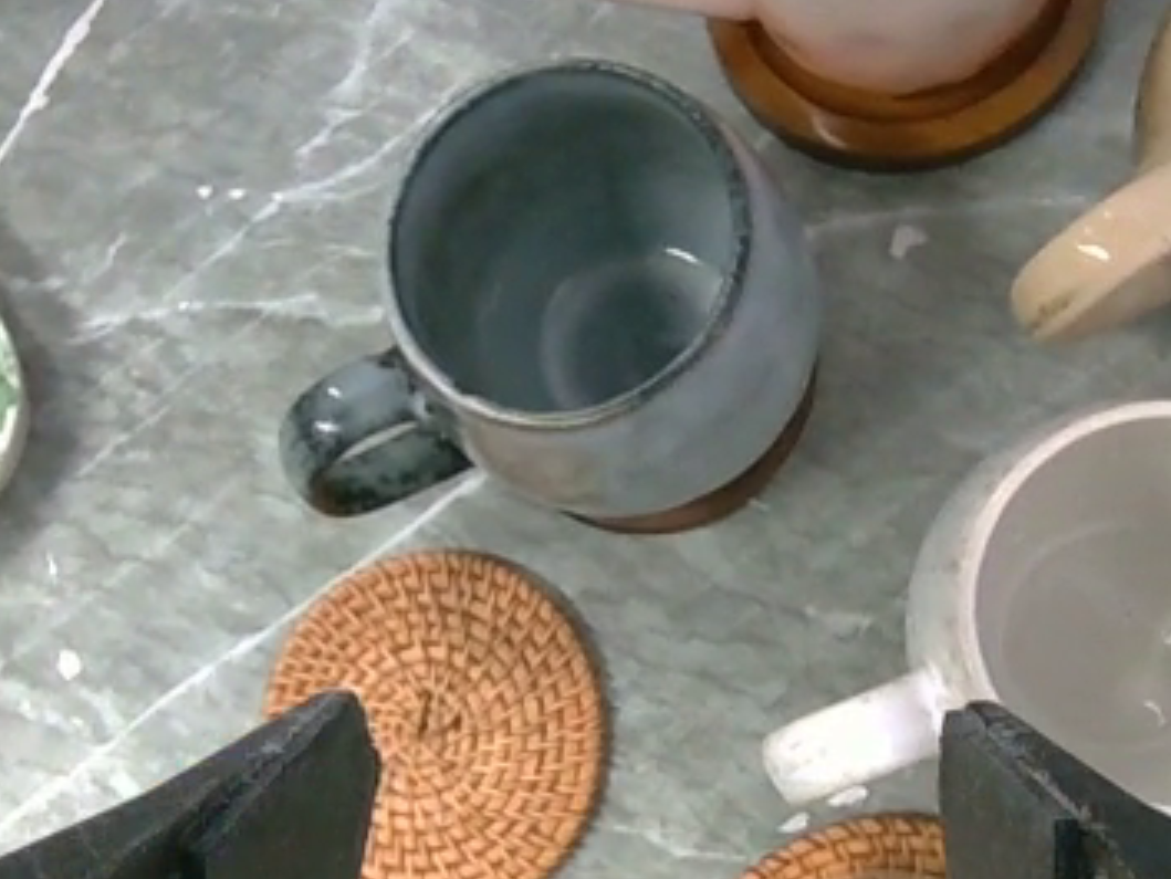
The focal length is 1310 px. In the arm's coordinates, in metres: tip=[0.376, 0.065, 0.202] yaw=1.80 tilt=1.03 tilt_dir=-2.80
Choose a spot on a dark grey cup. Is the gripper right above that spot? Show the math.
Dark grey cup: pixel (602, 290)
Going straight down, the gripper lands at: (790, 725)
Gap right in the image ≈ -0.058 m
Gap up in the image ≈ 0.117 m
Image right, in the arm's axes = (cos(yaw), sin(yaw)) = (cos(1.80), sin(1.80)) = (-0.227, 0.974)
Image up, in the arm's axes = (-sin(yaw), cos(yaw)) = (-0.974, -0.227)
Move = gap right * image right + gap up * image up = -0.058 * (-0.227, 0.974) + 0.117 * (-0.974, -0.227) = (-0.101, -0.083) m
Goal = tip + move = (0.376, 0.065) + (-0.101, -0.083) = (0.275, -0.018) m
Length of the move = sqrt((-0.101)^2 + (-0.083)^2) = 0.131 m
Lined up (within 0.02 m)? 0.131 >= 0.02, so no
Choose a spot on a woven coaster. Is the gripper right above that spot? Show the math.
Woven coaster: pixel (469, 671)
Going straight down, the gripper lands at: (790, 725)
Gap right in the image ≈ -0.095 m
Gap up in the image ≈ 0.015 m
Image right, in the arm's axes = (cos(yaw), sin(yaw)) = (cos(1.80), sin(1.80)) = (-0.227, 0.974)
Image up, in the arm's axes = (-sin(yaw), cos(yaw)) = (-0.974, -0.227)
Move = gap right * image right + gap up * image up = -0.095 * (-0.227, 0.974) + 0.015 * (-0.974, -0.227) = (0.007, -0.096) m
Goal = tip + move = (0.376, 0.065) + (0.007, -0.096) = (0.383, -0.031) m
Length of the move = sqrt(0.007^2 + (-0.096)^2) = 0.096 m
Lined up (within 0.02 m)? 0.096 >= 0.02, so no
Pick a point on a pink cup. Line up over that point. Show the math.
Pink cup: pixel (884, 8)
Going straight down, the gripper lands at: (790, 725)
Gap right in the image ≈ 0.021 m
Gap up in the image ≈ 0.160 m
Image right, in the arm's axes = (cos(yaw), sin(yaw)) = (cos(1.80), sin(1.80)) = (-0.227, 0.974)
Image up, in the arm's axes = (-sin(yaw), cos(yaw)) = (-0.974, -0.227)
Move = gap right * image right + gap up * image up = 0.021 * (-0.227, 0.974) + 0.160 * (-0.974, -0.227) = (-0.161, -0.016) m
Goal = tip + move = (0.376, 0.065) + (-0.161, -0.016) = (0.215, 0.049) m
Length of the move = sqrt((-0.161)^2 + (-0.016)^2) = 0.162 m
Lined up before moving (within 0.02 m)? 0.162 >= 0.02, so no
